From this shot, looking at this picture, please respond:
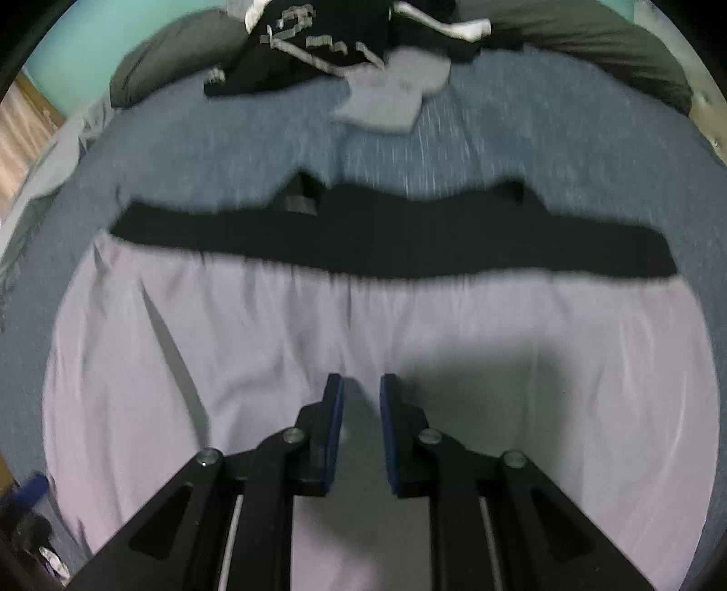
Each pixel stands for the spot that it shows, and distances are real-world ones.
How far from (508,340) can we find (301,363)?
106 mm

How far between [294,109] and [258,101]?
84 millimetres

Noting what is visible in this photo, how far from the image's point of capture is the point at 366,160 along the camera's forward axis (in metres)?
0.205

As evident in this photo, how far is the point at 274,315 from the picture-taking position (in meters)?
0.143

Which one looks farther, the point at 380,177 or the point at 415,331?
the point at 380,177

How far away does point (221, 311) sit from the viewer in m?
0.144

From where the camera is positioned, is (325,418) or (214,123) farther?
(214,123)

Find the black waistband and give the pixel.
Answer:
[363,236]

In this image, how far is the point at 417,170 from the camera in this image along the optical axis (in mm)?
194

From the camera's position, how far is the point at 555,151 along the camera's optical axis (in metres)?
0.189

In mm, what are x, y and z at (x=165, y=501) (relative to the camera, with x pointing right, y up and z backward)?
(-52, -49, -47)

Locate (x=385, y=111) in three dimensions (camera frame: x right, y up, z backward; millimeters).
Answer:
(23, 202, -226)

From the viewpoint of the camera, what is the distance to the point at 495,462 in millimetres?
76

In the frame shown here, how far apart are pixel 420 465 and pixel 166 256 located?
0.614ft

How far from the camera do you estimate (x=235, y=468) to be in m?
0.069

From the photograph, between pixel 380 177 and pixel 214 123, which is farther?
pixel 214 123

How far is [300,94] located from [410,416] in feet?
1.229

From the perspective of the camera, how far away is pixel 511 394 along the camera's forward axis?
125 mm
